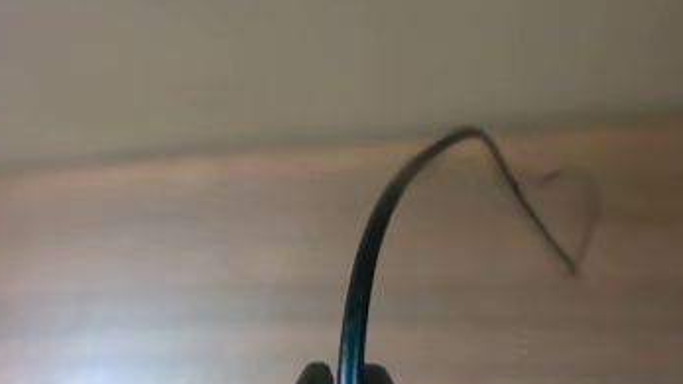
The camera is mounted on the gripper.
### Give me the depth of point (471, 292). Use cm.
Approximately 63.2 centimetres.

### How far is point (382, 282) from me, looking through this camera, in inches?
Approximately 26.0 inches.

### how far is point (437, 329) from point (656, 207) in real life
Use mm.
Approximately 249 millimetres.

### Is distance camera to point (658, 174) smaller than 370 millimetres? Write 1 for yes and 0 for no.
0

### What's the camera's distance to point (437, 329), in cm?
Approximately 61.8 centimetres.

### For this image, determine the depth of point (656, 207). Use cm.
Approximately 62.9 centimetres.

